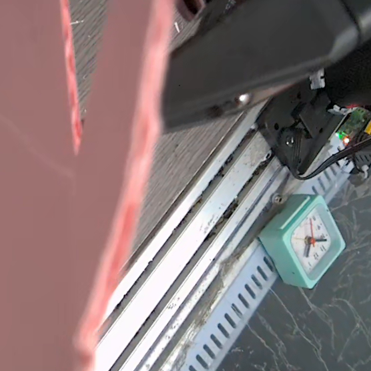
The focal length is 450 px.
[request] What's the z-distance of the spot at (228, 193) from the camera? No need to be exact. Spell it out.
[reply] forty-three centimetres
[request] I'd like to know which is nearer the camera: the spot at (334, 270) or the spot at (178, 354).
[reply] the spot at (178, 354)
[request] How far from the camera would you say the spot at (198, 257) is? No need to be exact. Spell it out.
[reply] forty-one centimetres
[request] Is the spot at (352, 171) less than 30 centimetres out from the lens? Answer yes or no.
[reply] no
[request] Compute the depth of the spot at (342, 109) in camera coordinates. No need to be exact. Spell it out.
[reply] forty-nine centimetres
